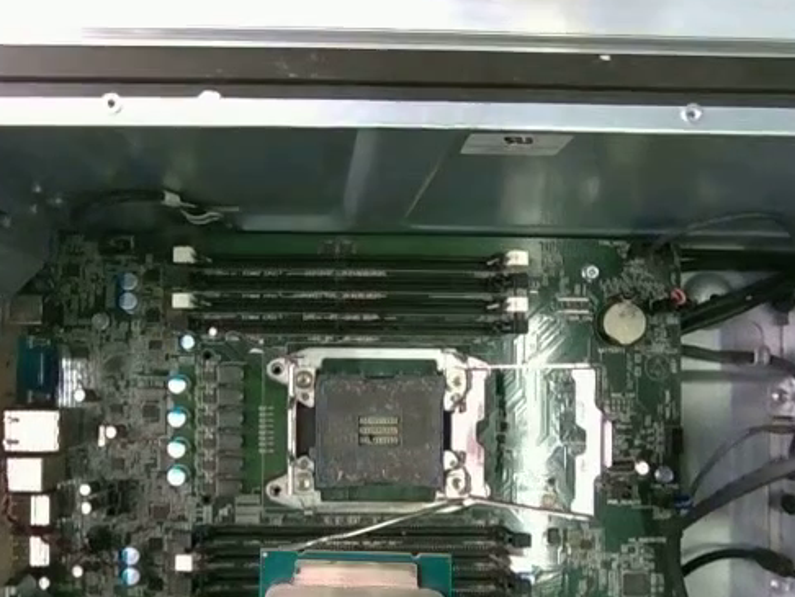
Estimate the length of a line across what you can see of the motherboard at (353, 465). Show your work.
True size ≈ 28.3 cm
Opposite edges: (66, 460), (676, 472)
Size in pixels = √((676 − 66)² + (472 − 460)²) = 610 px
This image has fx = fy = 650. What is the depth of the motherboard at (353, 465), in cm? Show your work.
Distance = focal length × true size ÷ size in pixels = 650 × 28.3 ÷ 610 = 30.2 cm
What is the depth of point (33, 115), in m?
0.150
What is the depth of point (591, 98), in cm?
15.2
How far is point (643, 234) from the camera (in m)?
0.297
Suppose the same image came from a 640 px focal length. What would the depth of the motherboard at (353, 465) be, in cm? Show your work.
Distance = focal length × true size ÷ size in pixels = 640 × 28.3 ÷ 610 = 29.7 cm
